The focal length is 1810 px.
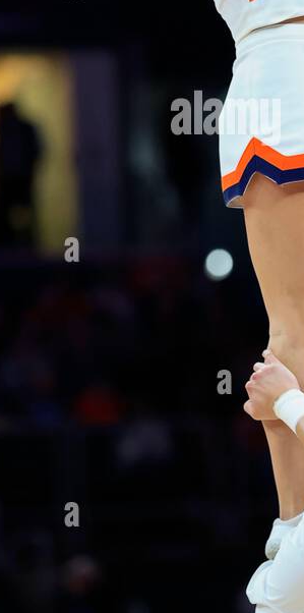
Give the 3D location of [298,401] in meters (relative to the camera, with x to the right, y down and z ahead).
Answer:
(0.29, 0.19, 3.59)

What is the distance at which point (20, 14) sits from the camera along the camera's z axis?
10984 millimetres

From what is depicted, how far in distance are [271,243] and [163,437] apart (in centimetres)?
522

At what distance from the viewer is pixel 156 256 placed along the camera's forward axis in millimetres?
10548

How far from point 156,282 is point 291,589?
675 cm

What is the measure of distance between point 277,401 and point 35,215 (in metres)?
7.51

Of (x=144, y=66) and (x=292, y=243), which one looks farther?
(x=144, y=66)

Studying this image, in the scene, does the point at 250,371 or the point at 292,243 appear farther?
the point at 250,371

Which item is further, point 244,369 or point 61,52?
point 61,52

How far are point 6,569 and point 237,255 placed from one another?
2.41 m

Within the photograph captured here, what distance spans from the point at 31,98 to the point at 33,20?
74.5 inches

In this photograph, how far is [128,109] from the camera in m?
12.4

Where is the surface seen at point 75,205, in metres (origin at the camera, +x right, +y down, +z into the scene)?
(-0.50, -0.66, 11.89)

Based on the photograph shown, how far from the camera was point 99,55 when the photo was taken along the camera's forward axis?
1276 centimetres

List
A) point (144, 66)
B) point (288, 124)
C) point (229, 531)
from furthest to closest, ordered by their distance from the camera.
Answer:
1. point (144, 66)
2. point (229, 531)
3. point (288, 124)

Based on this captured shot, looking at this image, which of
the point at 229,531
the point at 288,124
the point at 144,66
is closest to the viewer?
the point at 288,124

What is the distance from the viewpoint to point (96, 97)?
1255 centimetres

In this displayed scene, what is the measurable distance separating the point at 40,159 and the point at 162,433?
2.63 metres

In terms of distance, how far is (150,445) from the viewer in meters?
9.03

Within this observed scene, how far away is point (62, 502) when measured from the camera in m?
8.86

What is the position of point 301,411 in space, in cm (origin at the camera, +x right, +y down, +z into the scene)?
(29, 21, 356)

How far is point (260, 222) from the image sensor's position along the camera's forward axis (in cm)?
390

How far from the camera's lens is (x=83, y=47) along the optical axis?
36.8 feet
